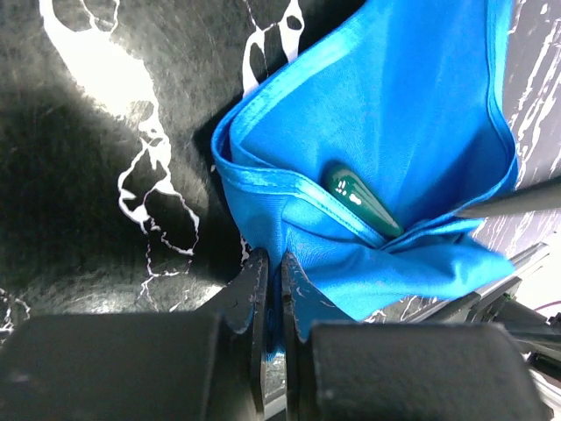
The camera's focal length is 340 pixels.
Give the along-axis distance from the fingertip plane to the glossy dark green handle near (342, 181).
~1.3 in

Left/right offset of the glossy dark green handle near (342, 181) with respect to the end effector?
1.2 in to the right

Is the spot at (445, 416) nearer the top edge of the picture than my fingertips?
no

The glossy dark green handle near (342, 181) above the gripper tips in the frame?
yes

